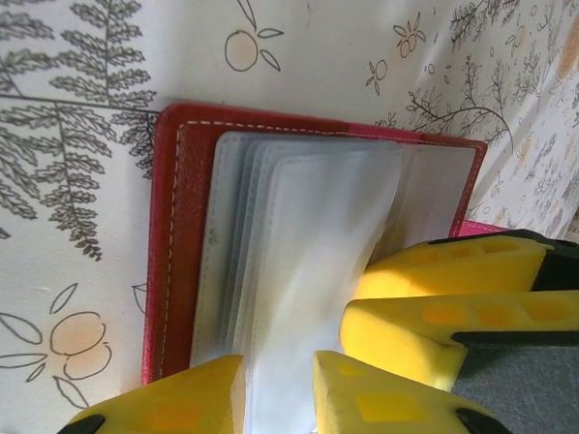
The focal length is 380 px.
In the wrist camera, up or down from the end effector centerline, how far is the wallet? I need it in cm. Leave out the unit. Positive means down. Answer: -4.1
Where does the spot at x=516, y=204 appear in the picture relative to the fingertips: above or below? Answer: above
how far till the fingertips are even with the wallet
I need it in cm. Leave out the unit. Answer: 0.8
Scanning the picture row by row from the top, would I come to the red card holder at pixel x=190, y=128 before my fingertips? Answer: yes
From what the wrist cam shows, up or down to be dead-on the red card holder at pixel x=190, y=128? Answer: up
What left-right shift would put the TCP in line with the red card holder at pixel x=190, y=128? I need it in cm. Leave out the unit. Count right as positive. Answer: -1.7
